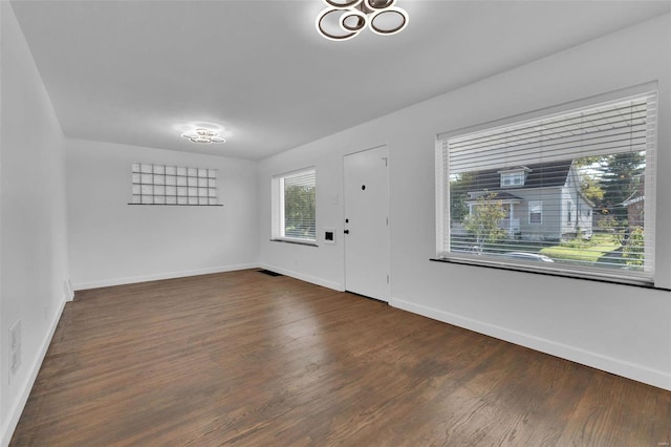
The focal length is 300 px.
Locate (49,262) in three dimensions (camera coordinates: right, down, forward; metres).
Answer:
(-2.78, 0.38, 2.96)

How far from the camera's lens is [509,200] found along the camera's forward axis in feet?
9.23

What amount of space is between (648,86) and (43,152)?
16.1 ft

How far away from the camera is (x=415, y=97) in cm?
324

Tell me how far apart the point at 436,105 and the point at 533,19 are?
128cm

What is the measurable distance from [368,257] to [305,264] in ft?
5.02

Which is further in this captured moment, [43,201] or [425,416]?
[43,201]

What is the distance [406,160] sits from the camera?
358 cm

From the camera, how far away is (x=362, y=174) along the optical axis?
14.0ft

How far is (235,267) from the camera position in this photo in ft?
21.0

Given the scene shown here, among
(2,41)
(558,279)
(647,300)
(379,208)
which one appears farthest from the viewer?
(379,208)

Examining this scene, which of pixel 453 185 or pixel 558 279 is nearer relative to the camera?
pixel 558 279

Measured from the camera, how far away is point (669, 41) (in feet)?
6.44

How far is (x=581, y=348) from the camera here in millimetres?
2314

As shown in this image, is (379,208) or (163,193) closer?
(379,208)

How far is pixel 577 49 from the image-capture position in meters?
2.31

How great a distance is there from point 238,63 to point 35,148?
177cm

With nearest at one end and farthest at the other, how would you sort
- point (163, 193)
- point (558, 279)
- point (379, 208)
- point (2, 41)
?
point (2, 41) < point (558, 279) < point (379, 208) < point (163, 193)

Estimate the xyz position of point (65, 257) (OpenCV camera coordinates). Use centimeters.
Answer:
(-381, 48, 430)

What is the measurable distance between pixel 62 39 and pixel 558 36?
3.51 metres

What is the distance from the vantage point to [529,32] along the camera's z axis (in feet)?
6.96

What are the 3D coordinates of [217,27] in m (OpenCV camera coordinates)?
(-0.79, -1.30, 2.03)

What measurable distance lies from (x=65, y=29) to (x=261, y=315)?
2.92 m
